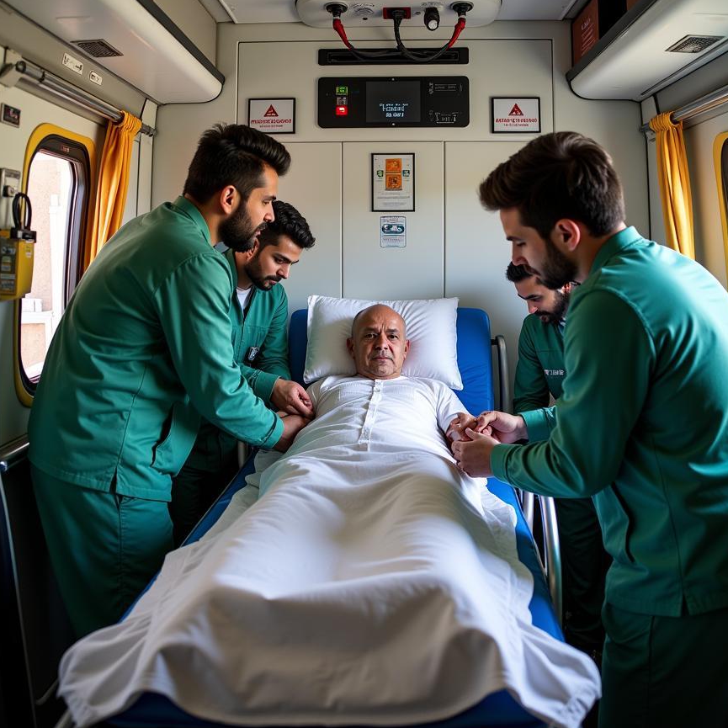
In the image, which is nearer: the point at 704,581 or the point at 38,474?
the point at 704,581

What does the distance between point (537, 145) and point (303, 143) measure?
8.62 ft

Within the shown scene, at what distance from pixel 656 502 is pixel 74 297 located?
7.59ft

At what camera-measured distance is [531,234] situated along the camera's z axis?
1.90m

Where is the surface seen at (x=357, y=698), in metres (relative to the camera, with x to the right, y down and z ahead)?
(-0.01, 0.77, 1.45)

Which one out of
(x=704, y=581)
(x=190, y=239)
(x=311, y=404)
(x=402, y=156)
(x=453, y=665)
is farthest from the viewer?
(x=402, y=156)

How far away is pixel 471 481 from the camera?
2.50 metres

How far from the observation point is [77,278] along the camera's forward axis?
3.55 metres

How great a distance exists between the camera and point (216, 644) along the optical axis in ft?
4.84

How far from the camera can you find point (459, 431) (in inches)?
109

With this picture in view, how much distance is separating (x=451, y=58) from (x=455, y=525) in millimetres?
3362

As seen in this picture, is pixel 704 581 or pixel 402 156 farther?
pixel 402 156

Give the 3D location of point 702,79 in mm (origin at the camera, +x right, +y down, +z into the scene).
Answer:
(1826, -1536, 3247)

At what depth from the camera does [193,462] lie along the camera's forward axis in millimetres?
3406

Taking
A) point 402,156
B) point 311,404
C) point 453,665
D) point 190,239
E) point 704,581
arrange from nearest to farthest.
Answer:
1. point 453,665
2. point 704,581
3. point 190,239
4. point 311,404
5. point 402,156

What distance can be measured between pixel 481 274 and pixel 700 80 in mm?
1659

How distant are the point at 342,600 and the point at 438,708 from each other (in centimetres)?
33

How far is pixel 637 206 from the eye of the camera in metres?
4.12

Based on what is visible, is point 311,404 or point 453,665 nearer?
point 453,665

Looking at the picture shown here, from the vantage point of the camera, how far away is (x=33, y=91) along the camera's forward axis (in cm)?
289

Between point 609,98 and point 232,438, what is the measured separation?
3.26 meters

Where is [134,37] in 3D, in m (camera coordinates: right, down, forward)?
(-1.08, -1.54, 2.92)

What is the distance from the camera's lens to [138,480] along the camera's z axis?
8.34 feet
